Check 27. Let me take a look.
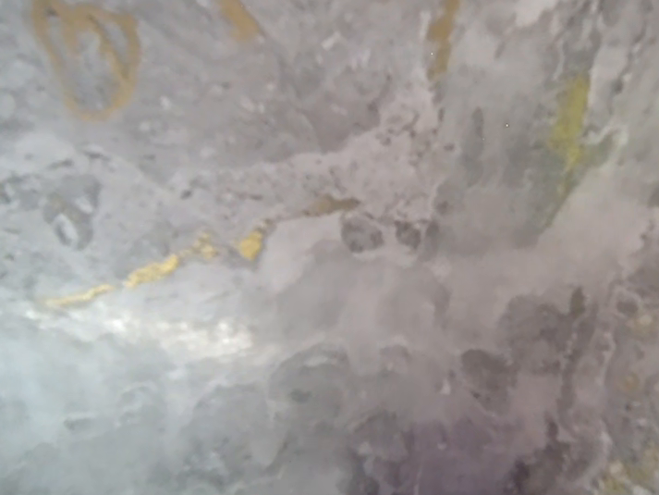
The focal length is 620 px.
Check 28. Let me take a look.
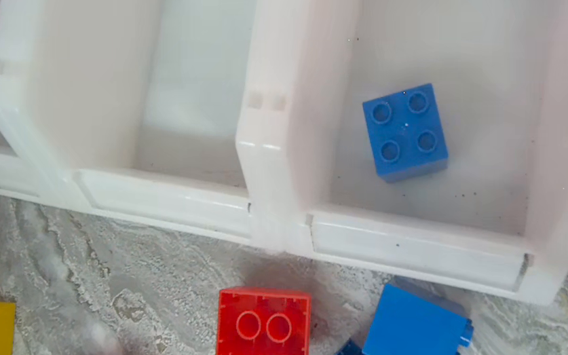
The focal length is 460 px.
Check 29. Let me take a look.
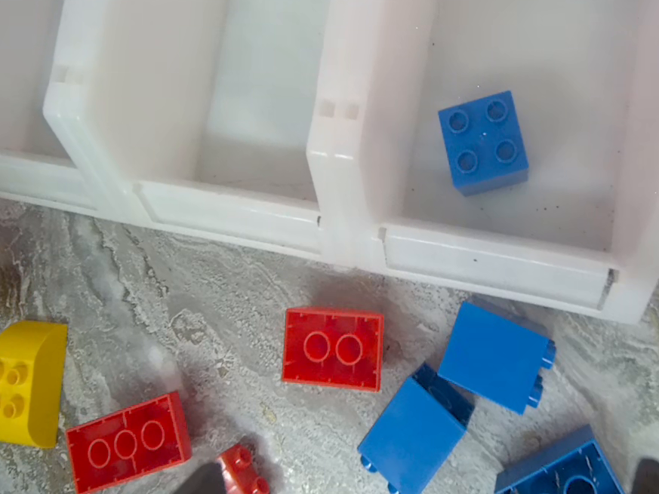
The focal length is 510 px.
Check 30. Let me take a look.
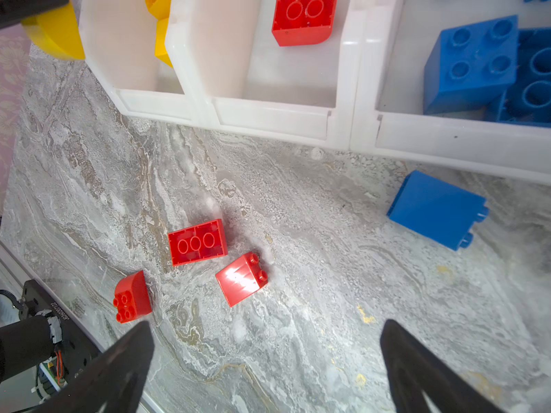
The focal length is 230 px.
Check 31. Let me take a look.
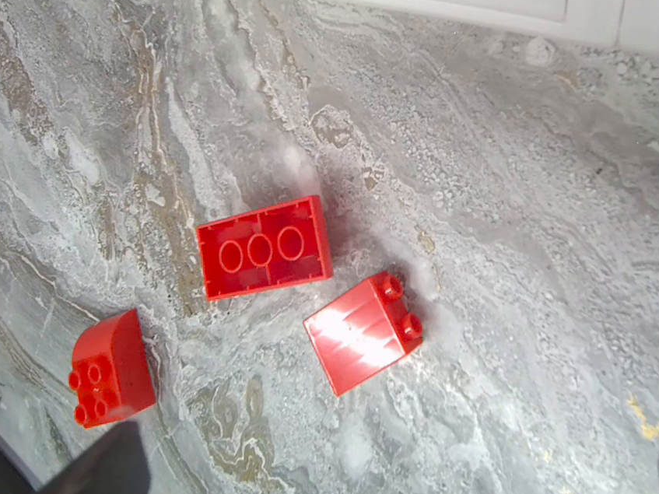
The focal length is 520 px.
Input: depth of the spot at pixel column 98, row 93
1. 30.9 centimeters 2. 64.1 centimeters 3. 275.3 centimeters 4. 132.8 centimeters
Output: 1.
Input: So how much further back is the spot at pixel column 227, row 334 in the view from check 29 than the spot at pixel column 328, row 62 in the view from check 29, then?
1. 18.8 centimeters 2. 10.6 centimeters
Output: 2.
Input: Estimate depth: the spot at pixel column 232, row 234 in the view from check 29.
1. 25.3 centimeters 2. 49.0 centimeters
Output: 1.
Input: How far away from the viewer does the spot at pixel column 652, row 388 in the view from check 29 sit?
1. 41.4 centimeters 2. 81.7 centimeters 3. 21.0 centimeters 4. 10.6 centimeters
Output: 3.
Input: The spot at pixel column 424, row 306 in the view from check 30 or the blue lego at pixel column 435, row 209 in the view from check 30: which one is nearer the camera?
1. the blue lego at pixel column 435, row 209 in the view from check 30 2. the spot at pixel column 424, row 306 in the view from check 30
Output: 1.
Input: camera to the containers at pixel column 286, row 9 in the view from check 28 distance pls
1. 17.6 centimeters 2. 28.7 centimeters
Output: 1.
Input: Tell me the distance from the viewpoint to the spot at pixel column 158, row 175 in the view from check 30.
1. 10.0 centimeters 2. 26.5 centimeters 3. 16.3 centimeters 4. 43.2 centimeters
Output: 2.
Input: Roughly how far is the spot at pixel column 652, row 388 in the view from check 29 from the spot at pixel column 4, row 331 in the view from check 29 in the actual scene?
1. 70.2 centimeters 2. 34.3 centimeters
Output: 2.
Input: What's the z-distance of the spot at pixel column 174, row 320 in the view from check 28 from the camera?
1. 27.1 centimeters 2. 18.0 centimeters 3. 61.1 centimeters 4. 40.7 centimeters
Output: 1.
